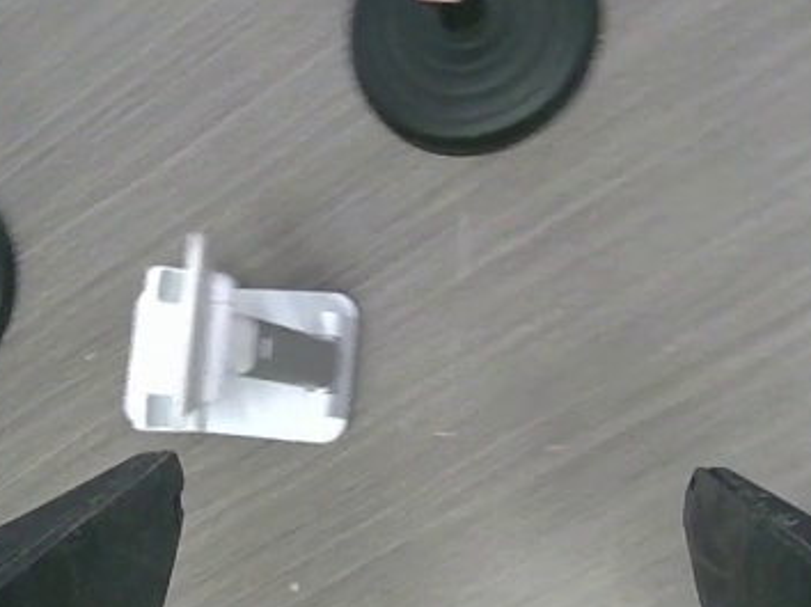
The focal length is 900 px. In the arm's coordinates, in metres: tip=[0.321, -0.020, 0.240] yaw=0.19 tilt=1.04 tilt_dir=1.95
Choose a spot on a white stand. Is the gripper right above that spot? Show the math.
White stand: at (246, 363)
Going straight down, the gripper lands at: (604, 500)
Error right in the picture ≈ -0.111 m
Error up in the picture ≈ 0.046 m
Picture right, in the arm's axes = (cos(yaw), sin(yaw)) = (cos(0.19), sin(0.19)) = (0.982, 0.189)
Picture up, in the arm's axes = (-sin(yaw), cos(yaw)) = (-0.189, 0.982)
Move = error right × picture right + error up × picture up = -0.111 × (0.982, 0.189) + 0.046 × (-0.189, 0.982) = (-0.118, 0.024) m
Goal = tip + move = (0.321, -0.020) + (-0.118, 0.024) = (0.203, 0.004) m
Distance to move = √((-0.118)² + 0.024²) = 0.120 m
Lined up (within 0.02 m)? 0.120 ≥ 0.02, so no
